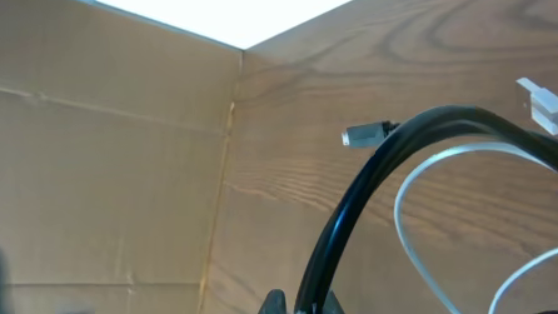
farther of the point at column 521, row 163 and the brown cardboard wall at column 70, row 155 - the brown cardboard wall at column 70, row 155
depth of the point at column 244, row 159 - 940 millimetres
depth order the point at column 194, row 268 vs the point at column 548, row 175 - farther - the point at column 194, row 268
camera-to-point at column 257, row 88 distance - 942 millimetres
the point at column 232, row 219 depth beyond the point at column 479, row 235 - 527 millimetres
